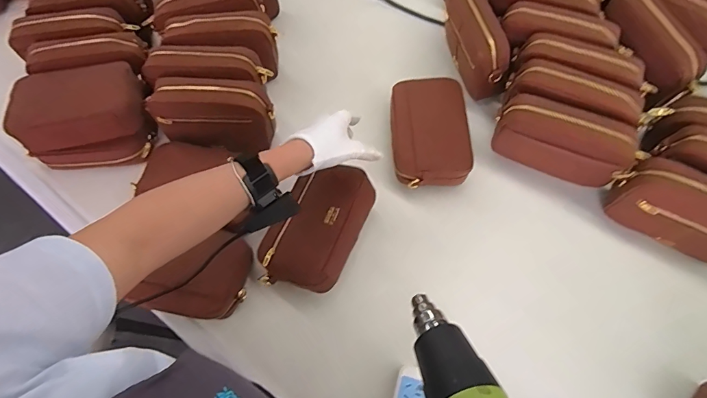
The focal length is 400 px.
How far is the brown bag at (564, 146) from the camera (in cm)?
64.2
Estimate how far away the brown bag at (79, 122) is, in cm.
69.4
